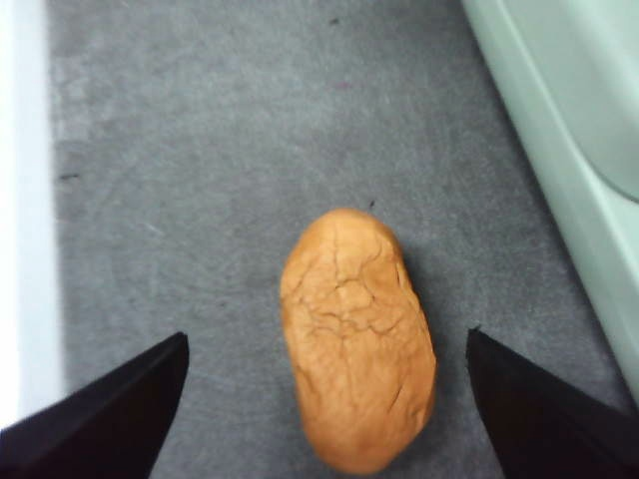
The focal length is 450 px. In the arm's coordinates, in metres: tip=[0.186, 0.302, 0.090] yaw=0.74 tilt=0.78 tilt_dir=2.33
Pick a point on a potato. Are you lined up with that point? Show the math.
Potato: at (357, 339)
Where the gripper would land, going straight down: (331, 358)
Error right in the image: about 0.008 m
Error up in the image: about 0.006 m
Image right, in the arm's axes = (cos(yaw), sin(yaw)) = (cos(0.74), sin(0.74)) = (0.738, 0.674)
Image up, in the arm's axes = (-sin(yaw), cos(yaw)) = (-0.674, 0.738)
Move = error right * image right + error up * image up = 0.008 * (0.738, 0.674) + 0.006 * (-0.674, 0.738) = (0.002, 0.010) m
Target = tip + move = (0.186, 0.302) + (0.002, 0.010) = (0.188, 0.312) m
Distance to move = sqrt(0.002^2 + 0.010^2) = 0.010 m
Lined up (within 0.02 m)? 0.010 < 0.02, so yes
